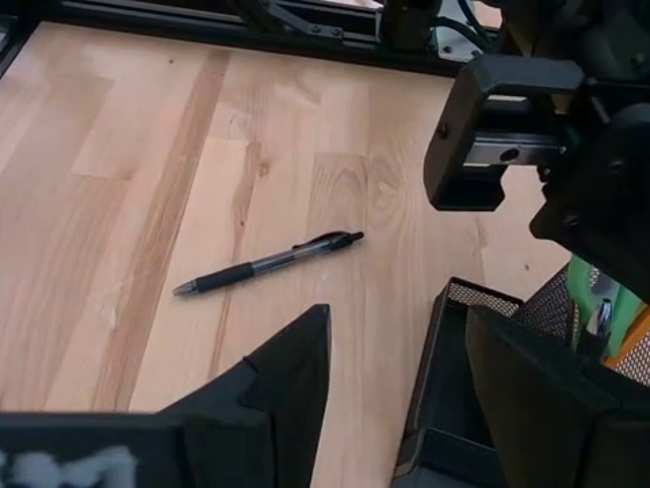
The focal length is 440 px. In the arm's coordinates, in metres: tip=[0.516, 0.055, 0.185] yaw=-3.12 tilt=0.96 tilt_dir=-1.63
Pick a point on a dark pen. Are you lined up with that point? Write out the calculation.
Dark pen: at (272, 263)
Going straight down, the gripper lands at: (337, 449)
Error right in the image ~ -0.050 m
Error up in the image ~ 0.120 m
Image right, in the arm's axes = (cos(yaw), sin(yaw)) = (cos(-3.12), sin(-3.12)) = (-1.000, -0.022)
Image up, in the arm's axes = (-sin(yaw), cos(yaw)) = (0.022, -1.000)
Move = error right * image right + error up * image up = -0.050 * (-1.000, -0.022) + 0.120 * (0.022, -1.000) = (0.053, -0.119) m
Goal = tip + move = (0.516, 0.055) + (0.053, -0.119) = (0.569, -0.064) m
Length of the move = sqrt(0.053**2 + (-0.119)**2) = 0.130 m
Lined up (within 0.02 m)? 0.130 >= 0.02, so no
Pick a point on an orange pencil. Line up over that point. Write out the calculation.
Orange pencil: at (631, 339)
Going straight down, the gripper lands at: (337, 449)
Error right in the image ~ 0.146 m
Error up in the image ~ 0.041 m
Image right, in the arm's axes = (cos(yaw), sin(yaw)) = (cos(-3.12), sin(-3.12)) = (-1.000, -0.022)
Image up, in the arm's axes = (-sin(yaw), cos(yaw)) = (0.022, -1.000)
Move = error right * image right + error up * image up = 0.146 * (-1.000, -0.022) + 0.041 * (0.022, -1.000) = (-0.145, -0.044) m
Goal = tip + move = (0.516, 0.055) + (-0.145, -0.044) = (0.371, 0.011) m
Length of the move = sqrt((-0.145)**2 + (-0.044)**2) = 0.152 m
Already lined up (within 0.02 m)? 0.152 >= 0.02, so no
